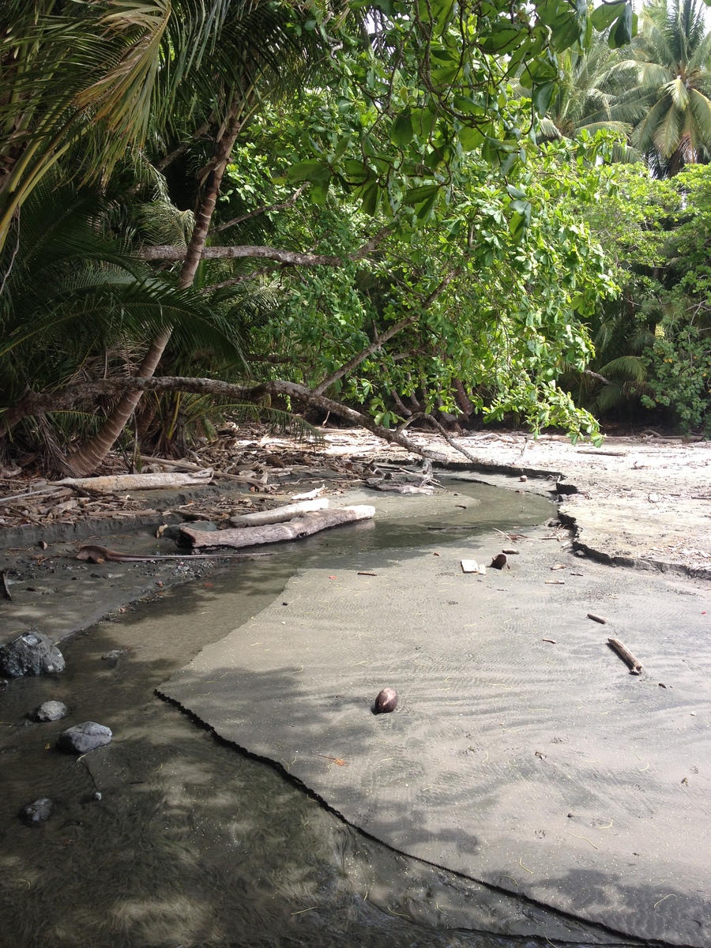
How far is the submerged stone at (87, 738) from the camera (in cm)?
348.2
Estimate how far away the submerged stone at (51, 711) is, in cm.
380.1
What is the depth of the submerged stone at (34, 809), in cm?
295.3
